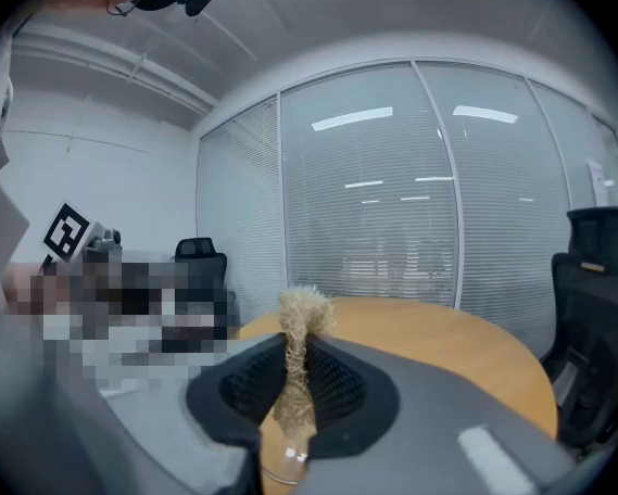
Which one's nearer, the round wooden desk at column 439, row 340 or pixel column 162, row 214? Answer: the round wooden desk at column 439, row 340
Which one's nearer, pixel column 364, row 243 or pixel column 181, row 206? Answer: pixel column 364, row 243
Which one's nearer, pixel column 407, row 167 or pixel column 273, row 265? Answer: pixel column 407, row 167
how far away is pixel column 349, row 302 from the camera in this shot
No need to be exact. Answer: about 88 cm
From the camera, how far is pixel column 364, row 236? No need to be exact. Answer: about 99 cm
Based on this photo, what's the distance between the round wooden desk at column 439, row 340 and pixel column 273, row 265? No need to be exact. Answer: about 111 cm
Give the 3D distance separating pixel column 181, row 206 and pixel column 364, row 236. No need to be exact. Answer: about 194 cm
